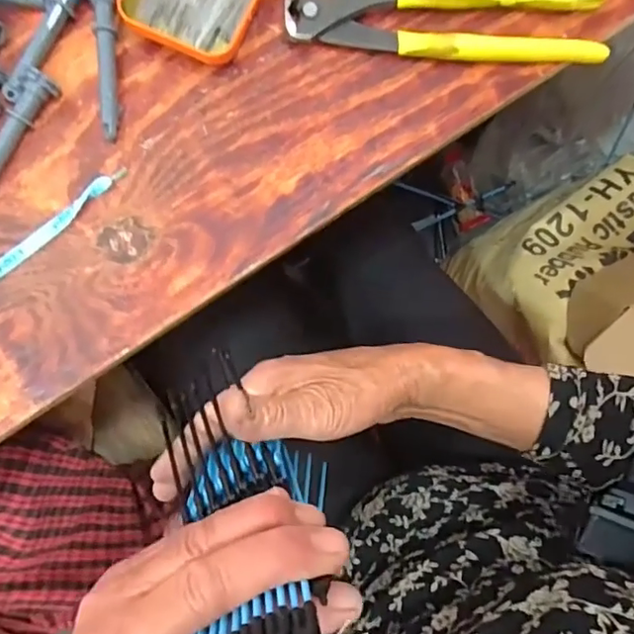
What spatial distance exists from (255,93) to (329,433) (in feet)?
0.72

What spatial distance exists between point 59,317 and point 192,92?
0.533 feet

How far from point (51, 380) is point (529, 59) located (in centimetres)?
36.2

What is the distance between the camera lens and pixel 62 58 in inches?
14.14

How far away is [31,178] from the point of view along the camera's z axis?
1.146 feet

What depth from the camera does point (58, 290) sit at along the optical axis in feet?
1.11

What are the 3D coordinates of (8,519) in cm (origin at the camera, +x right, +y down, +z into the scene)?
(-31.6, 20.8, 57.5)

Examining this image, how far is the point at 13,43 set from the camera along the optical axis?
1.176ft

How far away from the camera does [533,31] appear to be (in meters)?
0.36

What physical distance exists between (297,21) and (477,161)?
33.39 inches

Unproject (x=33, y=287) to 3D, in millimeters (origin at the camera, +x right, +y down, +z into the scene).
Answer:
(-171, -18, 340)

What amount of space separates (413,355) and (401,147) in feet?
0.44

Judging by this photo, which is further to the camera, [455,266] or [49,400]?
[455,266]

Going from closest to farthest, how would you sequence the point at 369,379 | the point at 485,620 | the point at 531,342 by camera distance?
the point at 485,620
the point at 369,379
the point at 531,342

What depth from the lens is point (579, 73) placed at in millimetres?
999

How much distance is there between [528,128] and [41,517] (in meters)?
1.04

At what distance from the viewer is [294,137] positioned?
0.35 metres

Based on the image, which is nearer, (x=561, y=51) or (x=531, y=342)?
(x=561, y=51)

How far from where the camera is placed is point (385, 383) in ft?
1.01

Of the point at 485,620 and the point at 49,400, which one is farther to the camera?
the point at 49,400

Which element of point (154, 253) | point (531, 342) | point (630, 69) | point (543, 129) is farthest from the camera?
point (543, 129)

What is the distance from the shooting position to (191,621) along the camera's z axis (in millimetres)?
180

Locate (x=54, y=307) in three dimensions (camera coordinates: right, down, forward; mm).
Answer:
(-157, -6, 338)
